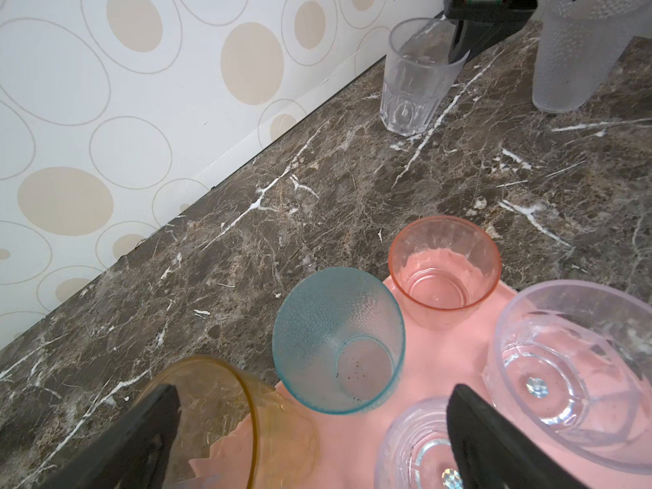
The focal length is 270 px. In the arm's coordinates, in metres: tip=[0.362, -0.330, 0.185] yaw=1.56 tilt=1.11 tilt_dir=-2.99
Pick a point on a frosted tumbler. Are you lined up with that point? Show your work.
Frosted tumbler: at (589, 31)
Where the gripper would land if lowered straight down: (374, 433)
Error right in the image ≈ 0.254 m
Error up in the image ≈ 0.286 m
Image right, in the arm's axes = (cos(yaw), sin(yaw)) = (cos(1.56), sin(1.56)) = (0.011, 1.000)
Image up, in the arm's axes = (-sin(yaw), cos(yaw)) = (-1.000, 0.011)
Move = error right × image right + error up × image up = 0.254 × (0.011, 1.000) + 0.286 × (-1.000, 0.011) = (-0.283, 0.257) m
New position = tip + move = (0.362, -0.330) + (-0.283, 0.257) = (0.079, -0.073) m
Distance to move = √((-0.283)² + 0.257²) = 0.382 m
Lined up (within 0.02 m)? 0.382 ≥ 0.02, so no
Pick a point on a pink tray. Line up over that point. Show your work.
Pink tray: at (444, 357)
Where the gripper would land if lowered straight down: (374, 433)
Error right in the image ≈ 0.067 m
Error up in the image ≈ 0.050 m
Image right, in the arm's axes = (cos(yaw), sin(yaw)) = (cos(1.56), sin(1.56)) = (0.011, 1.000)
Image up, in the arm's axes = (-sin(yaw), cos(yaw)) = (-1.000, 0.011)
Move = error right × image right + error up × image up = 0.067 × (0.011, 1.000) + 0.050 × (-1.000, 0.011) = (-0.049, 0.068) m
New position = tip + move = (0.362, -0.330) + (-0.049, 0.068) = (0.313, -0.262) m
Distance to move = √((-0.049)² + 0.068²) = 0.084 m
Lined up before moving (within 0.02 m)? 0.084 ≥ 0.02, so no
